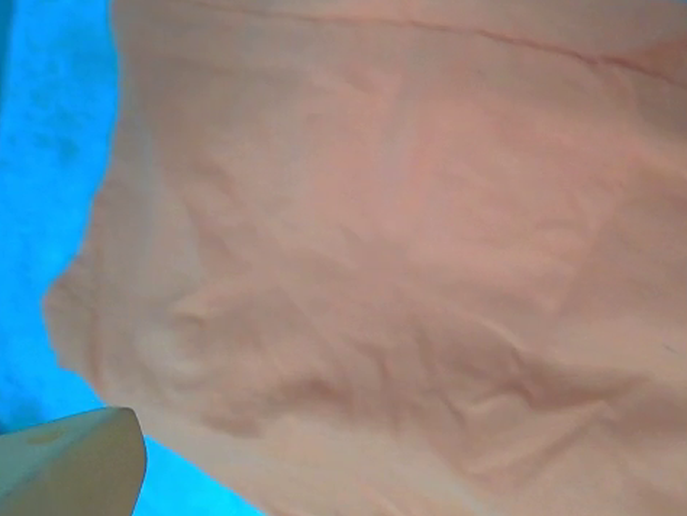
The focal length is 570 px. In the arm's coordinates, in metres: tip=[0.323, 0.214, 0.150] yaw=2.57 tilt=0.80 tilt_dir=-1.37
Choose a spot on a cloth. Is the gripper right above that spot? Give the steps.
Cloth: pixel (450, 232)
Spot straight below the gripper: (626, 353)
Error right in the image ≈ -0.072 m
Error up in the image ≈ 0.043 m
Image right, in the arm's axes = (cos(yaw), sin(yaw)) = (cos(2.57), sin(2.57)) = (-0.841, 0.541)
Image up, in the arm's axes = (-sin(yaw), cos(yaw)) = (-0.541, -0.841)
Move = error right · image right + error up · image up = -0.072 · (-0.841, 0.541) + 0.043 · (-0.541, -0.841) = (0.037, -0.075) m
New position = tip + move = (0.323, 0.214) + (0.037, -0.075) = (0.360, 0.139) m
Distance to move = √(0.037² + (-0.075)²) = 0.084 m
Lined up (within 0.02 m)? 0.084 ≥ 0.02, so no
